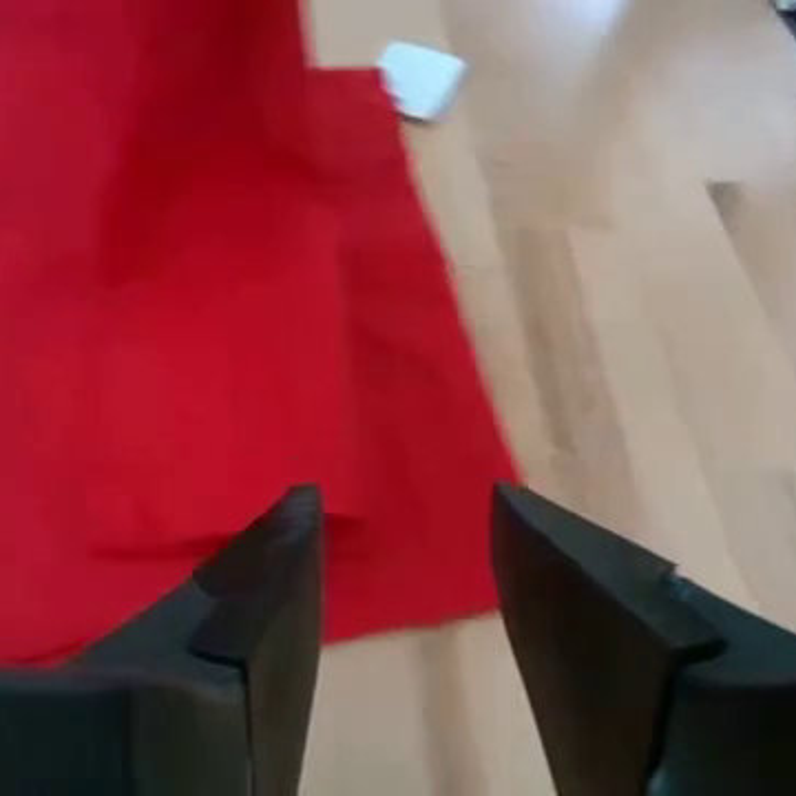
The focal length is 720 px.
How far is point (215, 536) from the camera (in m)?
0.18
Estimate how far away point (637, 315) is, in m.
0.25
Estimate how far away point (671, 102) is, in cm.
31.8
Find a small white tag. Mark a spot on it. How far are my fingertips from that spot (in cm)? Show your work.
Where the fingertips would meet: pixel (405, 530), depth ≈ 11.0 cm
Small white tag: pixel (416, 80), depth ≈ 30.3 cm
Forward = object depth − fingertip depth = 30.3 − 11.0 = 19.3 cm
Right of the fingertips ≈ 2.3 cm
Down from the fingertips ≈ -15.7 cm
Distance = √(forward² + right² + down²) = √(19.3² + 2.3² + (-15.7)²) = 25.0 cm
